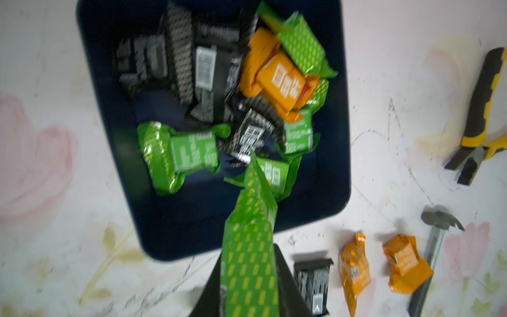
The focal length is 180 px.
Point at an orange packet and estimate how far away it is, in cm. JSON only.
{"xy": [411, 270], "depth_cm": 25.3}
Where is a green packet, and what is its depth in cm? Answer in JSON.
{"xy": [249, 278], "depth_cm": 6.1}
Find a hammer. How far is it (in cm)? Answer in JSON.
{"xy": [439, 219], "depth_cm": 25.3}
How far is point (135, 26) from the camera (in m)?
0.143
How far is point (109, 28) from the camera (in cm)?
12.9
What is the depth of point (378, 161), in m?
0.236
